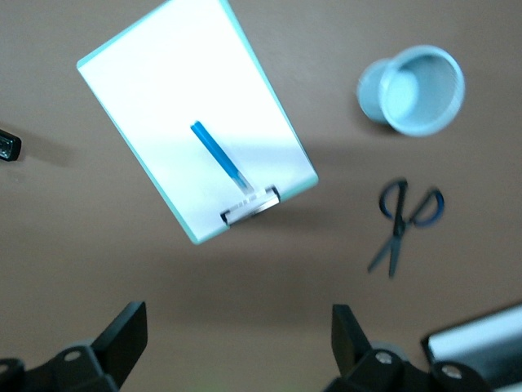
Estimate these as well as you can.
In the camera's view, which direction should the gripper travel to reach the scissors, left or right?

Right

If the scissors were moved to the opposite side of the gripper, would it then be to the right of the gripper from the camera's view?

No

